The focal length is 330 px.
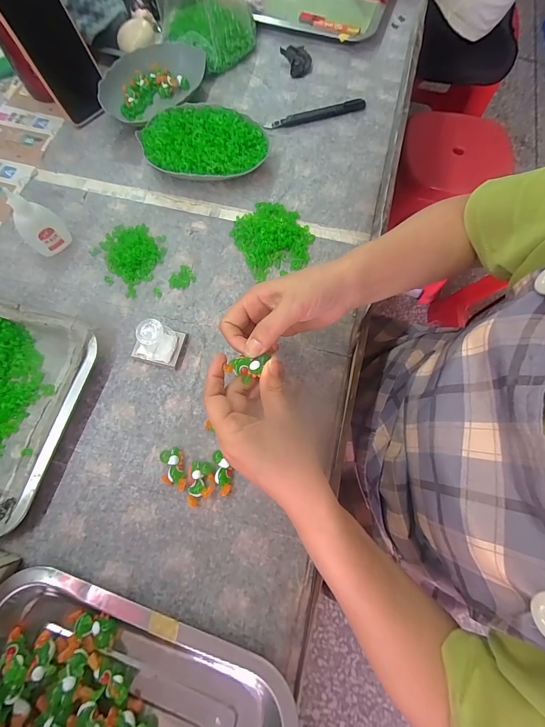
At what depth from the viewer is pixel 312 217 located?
412 millimetres

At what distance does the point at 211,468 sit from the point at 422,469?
19.0 centimetres

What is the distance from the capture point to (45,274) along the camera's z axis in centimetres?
37.8

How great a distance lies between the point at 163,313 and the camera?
372 mm

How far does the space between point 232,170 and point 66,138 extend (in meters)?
0.25

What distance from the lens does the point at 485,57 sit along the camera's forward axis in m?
0.88

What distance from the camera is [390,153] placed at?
1.486 ft

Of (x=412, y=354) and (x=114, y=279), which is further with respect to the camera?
(x=412, y=354)

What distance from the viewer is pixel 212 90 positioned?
463 millimetres

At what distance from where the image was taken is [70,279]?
0.38m

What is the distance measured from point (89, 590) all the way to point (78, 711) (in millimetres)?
74

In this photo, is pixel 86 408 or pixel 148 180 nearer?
pixel 86 408

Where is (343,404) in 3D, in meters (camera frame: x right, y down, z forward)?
(0.073, 0.041, 0.357)

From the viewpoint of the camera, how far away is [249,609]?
0.30 metres

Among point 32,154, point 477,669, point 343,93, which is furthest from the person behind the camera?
point 343,93

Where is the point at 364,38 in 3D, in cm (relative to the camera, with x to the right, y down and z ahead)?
(14.2, -50.4, 48.1)

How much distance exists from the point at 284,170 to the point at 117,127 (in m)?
0.25

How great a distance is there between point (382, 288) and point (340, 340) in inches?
3.13

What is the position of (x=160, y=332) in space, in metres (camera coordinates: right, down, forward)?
(-0.112, -0.032, 0.317)

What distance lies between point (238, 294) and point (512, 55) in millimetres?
1118

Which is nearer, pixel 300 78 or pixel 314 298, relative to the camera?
pixel 314 298

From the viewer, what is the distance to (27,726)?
0.26 m

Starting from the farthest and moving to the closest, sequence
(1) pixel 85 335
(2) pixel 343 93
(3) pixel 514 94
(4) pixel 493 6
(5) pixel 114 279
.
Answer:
(3) pixel 514 94 → (4) pixel 493 6 → (2) pixel 343 93 → (5) pixel 114 279 → (1) pixel 85 335
